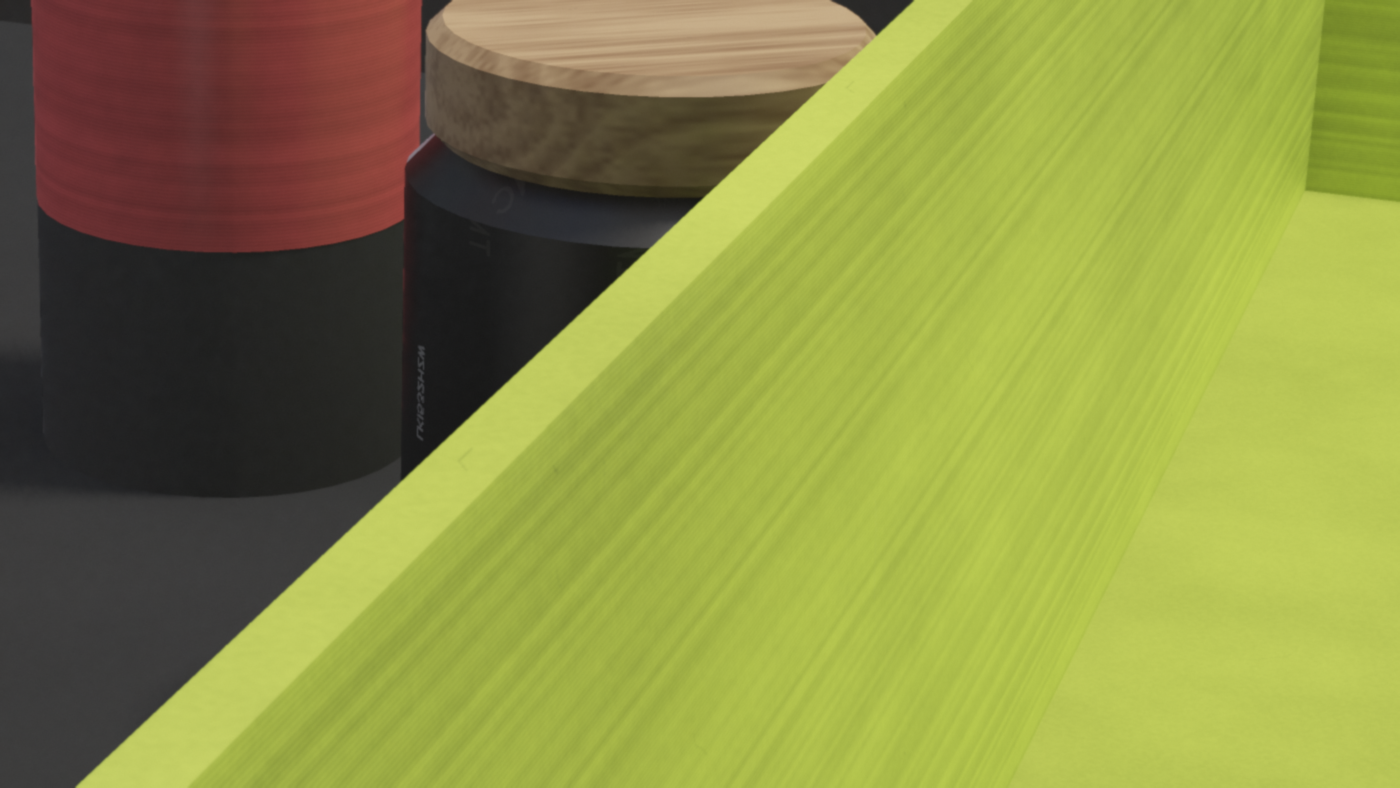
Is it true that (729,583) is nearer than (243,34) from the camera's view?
Yes

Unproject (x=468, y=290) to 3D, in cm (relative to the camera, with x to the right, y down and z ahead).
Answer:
(-2.8, -1.3, 43.1)

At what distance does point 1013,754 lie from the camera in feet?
1.496

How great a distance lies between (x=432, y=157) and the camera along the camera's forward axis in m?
0.441

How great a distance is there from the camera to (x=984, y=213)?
0.386m

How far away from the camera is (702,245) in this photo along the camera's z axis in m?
0.282

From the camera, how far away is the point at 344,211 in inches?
21.17

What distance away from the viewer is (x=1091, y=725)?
1.556ft

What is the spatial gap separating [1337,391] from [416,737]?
40.0 centimetres

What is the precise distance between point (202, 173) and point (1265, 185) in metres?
0.214

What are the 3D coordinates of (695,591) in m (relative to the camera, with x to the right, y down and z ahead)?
(0.000, 0.016, 0.287)

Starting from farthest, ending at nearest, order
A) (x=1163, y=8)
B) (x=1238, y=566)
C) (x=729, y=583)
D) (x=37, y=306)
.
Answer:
(x=37, y=306) > (x=1238, y=566) > (x=1163, y=8) > (x=729, y=583)

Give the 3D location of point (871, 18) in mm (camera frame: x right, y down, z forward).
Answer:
(45, -99, 930)

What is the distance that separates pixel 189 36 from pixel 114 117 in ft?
0.061

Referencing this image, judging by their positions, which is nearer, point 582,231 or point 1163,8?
point 582,231

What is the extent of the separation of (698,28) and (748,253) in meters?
0.154

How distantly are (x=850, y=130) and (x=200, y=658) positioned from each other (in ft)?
0.656

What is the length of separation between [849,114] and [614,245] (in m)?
0.102

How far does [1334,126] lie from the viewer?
71.0cm

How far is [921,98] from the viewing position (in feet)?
1.135

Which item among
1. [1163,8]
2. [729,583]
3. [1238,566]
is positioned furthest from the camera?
[1238,566]

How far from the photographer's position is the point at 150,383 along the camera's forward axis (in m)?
0.540
